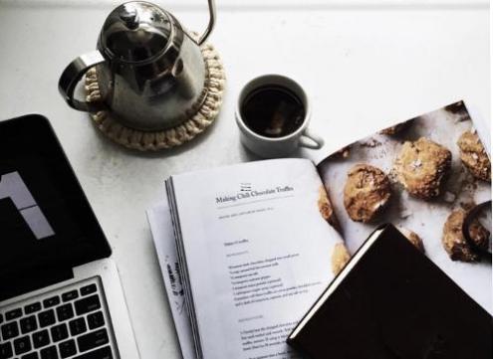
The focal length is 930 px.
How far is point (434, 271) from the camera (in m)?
0.885
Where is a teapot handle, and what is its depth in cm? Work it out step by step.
Pixel: (76, 78)
Edges: (75, 108), (84, 54)
Apparent size = sqrt((84 - 75)^2 + (108 - 54)^2) = 55 px
Real size: about 5.2 cm
Distance from the camera = focal length * real size / apparent size = 930 * 5.2 / 55 = 87.9 cm
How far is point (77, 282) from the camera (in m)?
0.896
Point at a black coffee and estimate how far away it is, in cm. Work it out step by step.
Pixel: (273, 111)
Edges: (240, 108), (304, 114)
Apparent size = sqrt((304 - 240)^2 + (114 - 108)^2) = 64 px
Real size: about 6.5 cm
Distance from the camera = focal length * real size / apparent size = 930 * 6.5 / 64 = 94.5 cm
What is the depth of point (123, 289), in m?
0.915
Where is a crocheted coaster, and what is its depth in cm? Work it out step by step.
Pixel: (169, 133)
Edges: (102, 131), (222, 93)
Apparent size = sqrt((222 - 102)^2 + (131 - 93)^2) = 126 px
Real size: about 13.0 cm
Distance from the camera = focal length * real size / apparent size = 930 * 13.0 / 126 = 96.0 cm
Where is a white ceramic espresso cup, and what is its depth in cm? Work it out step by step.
Pixel: (276, 142)
Edges: (256, 78), (290, 153)
Apparent size = sqrt((290 - 256)^2 + (153 - 78)^2) = 82 px
Real size: about 8.3 cm
Distance from the camera = focal length * real size / apparent size = 930 * 8.3 / 82 = 94.1 cm
